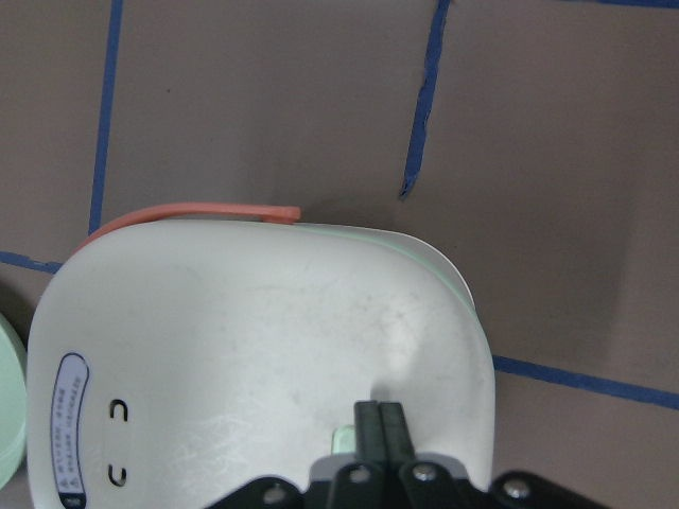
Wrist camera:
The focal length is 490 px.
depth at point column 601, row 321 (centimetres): 31.6
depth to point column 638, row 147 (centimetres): 30.3
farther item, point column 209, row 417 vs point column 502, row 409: point column 502, row 409
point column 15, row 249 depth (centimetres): 41.9
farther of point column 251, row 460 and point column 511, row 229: point column 511, row 229
